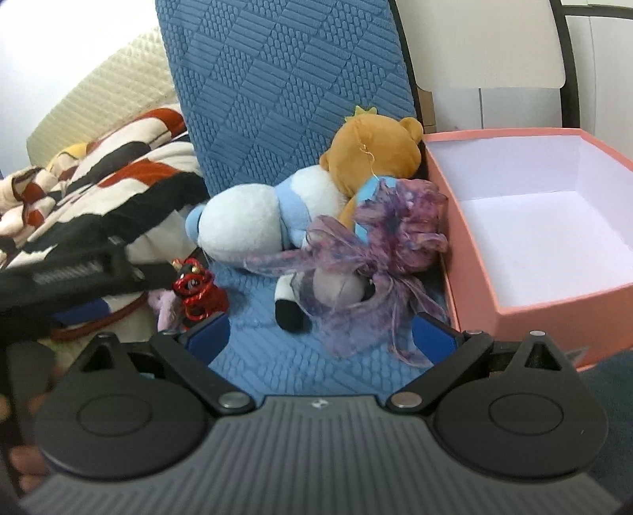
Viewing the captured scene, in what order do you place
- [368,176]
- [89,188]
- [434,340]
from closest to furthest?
[434,340] < [368,176] < [89,188]

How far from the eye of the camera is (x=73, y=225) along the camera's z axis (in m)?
0.34

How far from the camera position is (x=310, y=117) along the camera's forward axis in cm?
38.6

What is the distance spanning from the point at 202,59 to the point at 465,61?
40.5 cm

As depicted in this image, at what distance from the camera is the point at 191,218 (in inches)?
16.29

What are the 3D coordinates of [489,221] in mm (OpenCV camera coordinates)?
(247, -42, 369)

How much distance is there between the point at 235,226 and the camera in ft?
1.14

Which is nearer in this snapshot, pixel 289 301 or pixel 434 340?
pixel 434 340

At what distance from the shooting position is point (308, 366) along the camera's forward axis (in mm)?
274

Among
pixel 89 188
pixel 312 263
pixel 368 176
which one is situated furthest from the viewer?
pixel 89 188

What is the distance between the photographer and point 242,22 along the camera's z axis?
0.32 m

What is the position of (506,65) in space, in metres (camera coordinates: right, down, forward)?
(0.292, -0.289, 0.313)

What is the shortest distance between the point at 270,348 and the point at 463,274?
0.21 m

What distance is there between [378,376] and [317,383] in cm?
5.8

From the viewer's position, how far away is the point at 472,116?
3.311 feet

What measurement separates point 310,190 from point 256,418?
1.091ft

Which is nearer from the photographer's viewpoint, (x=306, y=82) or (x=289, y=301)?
(x=289, y=301)

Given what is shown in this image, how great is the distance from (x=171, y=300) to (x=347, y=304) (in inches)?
9.67

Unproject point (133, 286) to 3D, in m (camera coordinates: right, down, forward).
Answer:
(-0.109, 0.021, 0.143)

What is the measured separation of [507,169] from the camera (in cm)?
37.5

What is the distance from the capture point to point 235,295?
388 mm

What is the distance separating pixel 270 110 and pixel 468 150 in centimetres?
30.2
